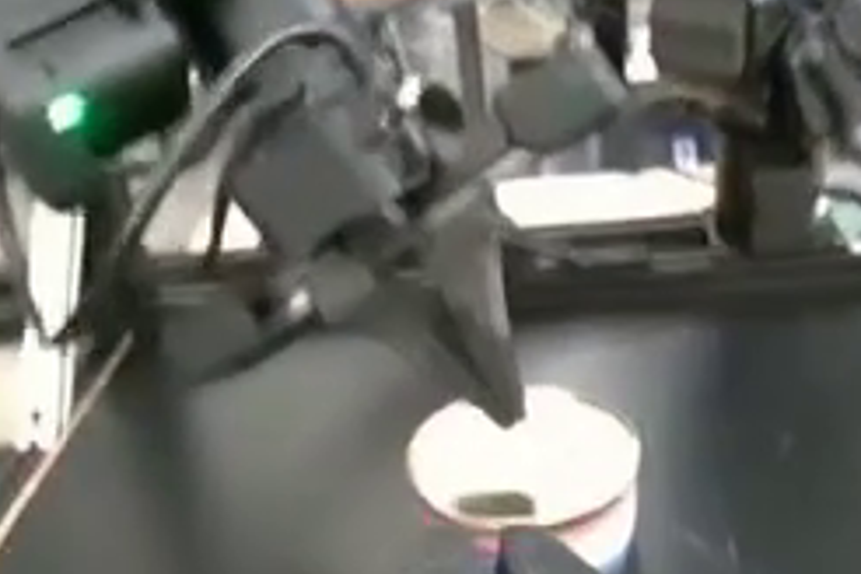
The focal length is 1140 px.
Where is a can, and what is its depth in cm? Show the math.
Position in the image: (519, 460)
Opposite edges: (416, 428), (634, 494)
Span in pixels = √((634 - 416)² + (494 - 428)²) = 228 px
Real span ≈ 8.1 cm
Depth = focal length · real span / span in pixels = 1140 · 8.1 / 228 = 40.5 cm
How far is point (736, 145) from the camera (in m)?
0.56
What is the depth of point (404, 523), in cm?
46.8
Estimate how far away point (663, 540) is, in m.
0.43
